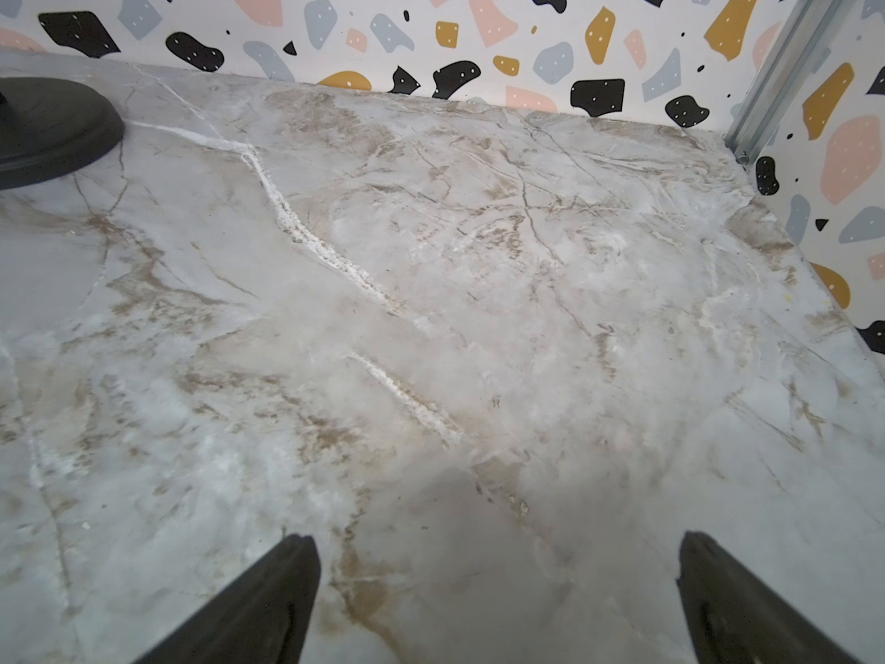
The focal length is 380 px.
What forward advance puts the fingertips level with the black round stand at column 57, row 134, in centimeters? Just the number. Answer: 20.2
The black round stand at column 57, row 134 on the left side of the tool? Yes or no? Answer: Yes.
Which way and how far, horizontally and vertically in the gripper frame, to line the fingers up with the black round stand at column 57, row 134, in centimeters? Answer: left: 28.2 / up: 8.7
